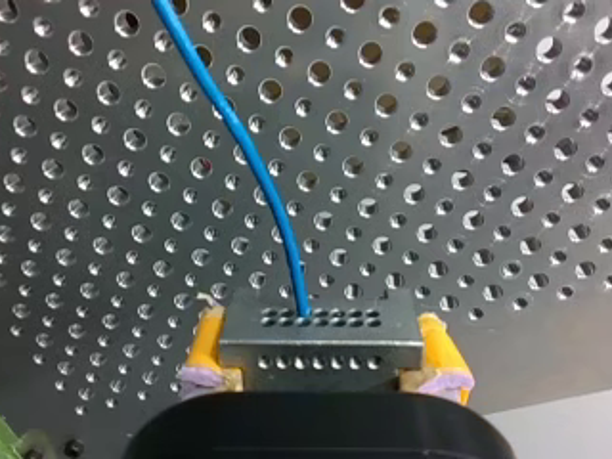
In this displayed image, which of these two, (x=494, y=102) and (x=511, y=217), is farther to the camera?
(x=511, y=217)

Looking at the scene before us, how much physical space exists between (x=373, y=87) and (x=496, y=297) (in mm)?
113

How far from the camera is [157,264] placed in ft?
0.874

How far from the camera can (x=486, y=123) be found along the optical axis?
8.64 inches

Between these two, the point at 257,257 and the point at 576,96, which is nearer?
the point at 576,96

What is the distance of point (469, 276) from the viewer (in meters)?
0.257

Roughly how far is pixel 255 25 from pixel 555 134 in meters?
0.119

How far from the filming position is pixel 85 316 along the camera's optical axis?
284 millimetres

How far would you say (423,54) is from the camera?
20.9cm

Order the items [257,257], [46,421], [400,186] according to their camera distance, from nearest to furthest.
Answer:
[400,186] → [257,257] → [46,421]

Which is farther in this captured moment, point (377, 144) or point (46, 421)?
point (46, 421)

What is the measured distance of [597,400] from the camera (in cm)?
28.9

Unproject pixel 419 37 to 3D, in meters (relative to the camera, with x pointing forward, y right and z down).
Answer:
(0.207, 0.041, -0.068)

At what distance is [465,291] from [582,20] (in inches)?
4.68

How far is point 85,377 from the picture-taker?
0.306 metres

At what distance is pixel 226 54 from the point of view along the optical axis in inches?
8.44

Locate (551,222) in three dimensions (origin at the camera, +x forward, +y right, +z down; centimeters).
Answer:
(24.0, 10.3, -0.3)

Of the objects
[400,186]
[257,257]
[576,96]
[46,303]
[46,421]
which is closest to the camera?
[576,96]

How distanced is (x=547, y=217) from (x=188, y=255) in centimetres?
15.7

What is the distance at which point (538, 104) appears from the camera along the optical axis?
0.704ft

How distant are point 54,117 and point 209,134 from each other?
6.1cm

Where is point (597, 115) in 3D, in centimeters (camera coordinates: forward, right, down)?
(21.5, 10.9, -4.2)

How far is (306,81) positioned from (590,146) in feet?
0.364
